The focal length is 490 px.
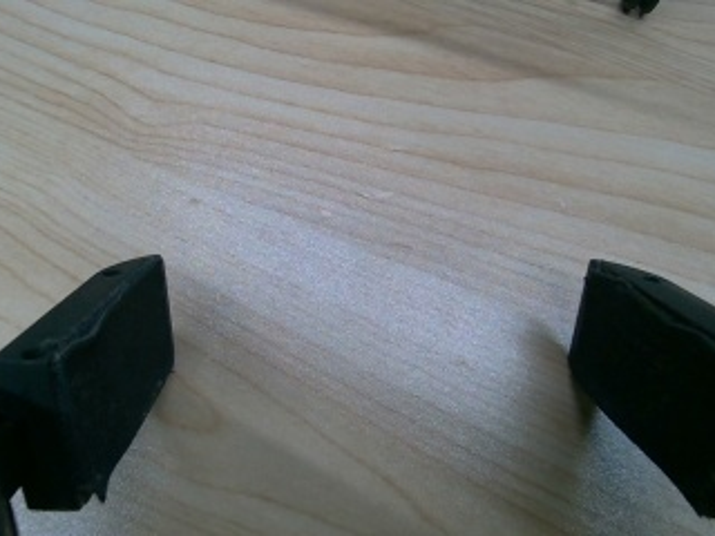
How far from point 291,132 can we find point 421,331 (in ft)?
0.205

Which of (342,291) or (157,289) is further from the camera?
(342,291)

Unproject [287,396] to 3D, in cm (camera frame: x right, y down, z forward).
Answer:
(-1.4, 2.6, 9.7)

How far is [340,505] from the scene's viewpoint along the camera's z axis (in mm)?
88

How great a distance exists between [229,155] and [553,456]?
10.0cm

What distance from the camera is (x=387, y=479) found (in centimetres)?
9.1

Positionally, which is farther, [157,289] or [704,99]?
[704,99]

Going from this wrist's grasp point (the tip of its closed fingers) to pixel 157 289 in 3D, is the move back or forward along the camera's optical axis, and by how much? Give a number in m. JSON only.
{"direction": "back", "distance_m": 0.029}

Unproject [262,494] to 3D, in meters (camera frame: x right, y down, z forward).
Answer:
(-0.018, 0.042, 0.088)

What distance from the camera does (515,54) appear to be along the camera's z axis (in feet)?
0.474

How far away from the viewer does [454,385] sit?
10.0cm

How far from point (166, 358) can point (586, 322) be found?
79 millimetres

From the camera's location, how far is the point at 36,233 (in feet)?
0.361

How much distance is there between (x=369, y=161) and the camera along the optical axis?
124 mm

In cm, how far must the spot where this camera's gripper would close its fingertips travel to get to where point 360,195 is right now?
2.5

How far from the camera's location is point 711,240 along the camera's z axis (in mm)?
119

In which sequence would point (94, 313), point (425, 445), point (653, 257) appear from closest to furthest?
point (94, 313), point (425, 445), point (653, 257)

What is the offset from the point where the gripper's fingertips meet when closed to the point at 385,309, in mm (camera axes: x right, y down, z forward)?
(4, 3, -6)

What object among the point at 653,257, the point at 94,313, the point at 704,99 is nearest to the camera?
the point at 94,313

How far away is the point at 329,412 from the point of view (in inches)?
3.77

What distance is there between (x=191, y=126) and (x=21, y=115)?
0.155 feet

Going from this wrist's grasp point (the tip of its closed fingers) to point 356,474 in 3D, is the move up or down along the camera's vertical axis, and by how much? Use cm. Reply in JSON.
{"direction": "down", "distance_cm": 3.2}

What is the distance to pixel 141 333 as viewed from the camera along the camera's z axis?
0.253ft

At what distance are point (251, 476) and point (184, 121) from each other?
0.091 m

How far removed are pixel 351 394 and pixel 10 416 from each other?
0.192ft

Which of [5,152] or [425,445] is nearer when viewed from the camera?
[425,445]

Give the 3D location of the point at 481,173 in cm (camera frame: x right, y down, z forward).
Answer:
(3.1, -2.4, 12.4)
